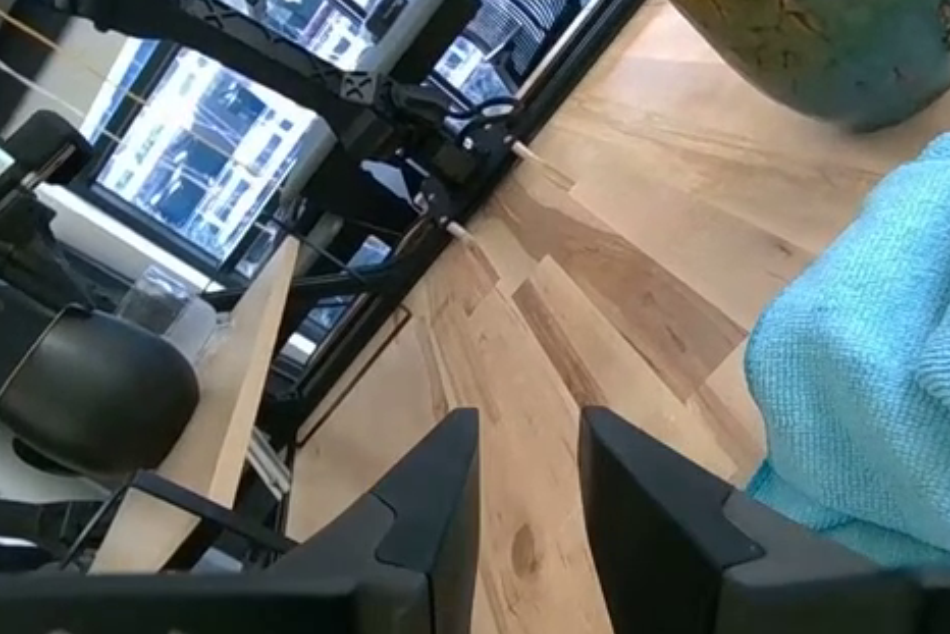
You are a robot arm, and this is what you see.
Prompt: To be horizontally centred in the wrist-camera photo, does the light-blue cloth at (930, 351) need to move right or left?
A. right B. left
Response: B. left

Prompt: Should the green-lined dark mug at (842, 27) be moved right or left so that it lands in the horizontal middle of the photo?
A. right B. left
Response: B. left

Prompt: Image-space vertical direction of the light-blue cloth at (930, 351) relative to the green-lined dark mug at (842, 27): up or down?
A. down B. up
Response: A. down

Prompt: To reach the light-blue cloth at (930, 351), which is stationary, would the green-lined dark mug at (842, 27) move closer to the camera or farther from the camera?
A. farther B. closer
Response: B. closer

